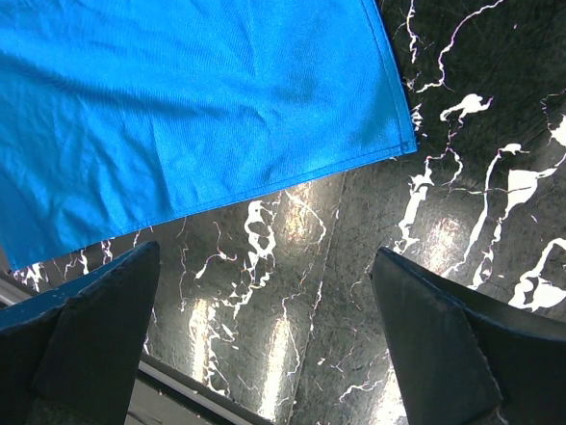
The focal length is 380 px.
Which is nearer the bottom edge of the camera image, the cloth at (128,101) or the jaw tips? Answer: The jaw tips
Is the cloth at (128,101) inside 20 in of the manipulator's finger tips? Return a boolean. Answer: True
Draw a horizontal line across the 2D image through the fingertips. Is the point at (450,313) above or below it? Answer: Below
